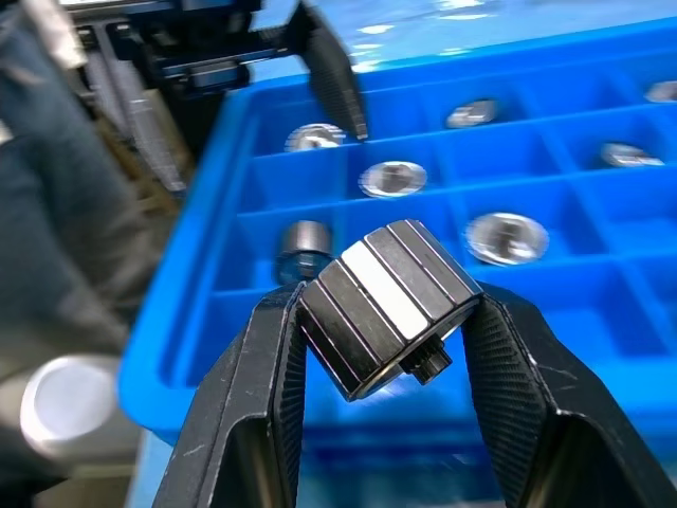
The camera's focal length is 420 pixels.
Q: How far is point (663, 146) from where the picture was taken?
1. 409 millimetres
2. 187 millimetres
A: 2
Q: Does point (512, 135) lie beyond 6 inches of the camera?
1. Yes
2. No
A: 1
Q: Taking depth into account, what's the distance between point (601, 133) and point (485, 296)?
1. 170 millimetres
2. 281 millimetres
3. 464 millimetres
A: 1
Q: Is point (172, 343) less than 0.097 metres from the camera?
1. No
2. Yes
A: 1
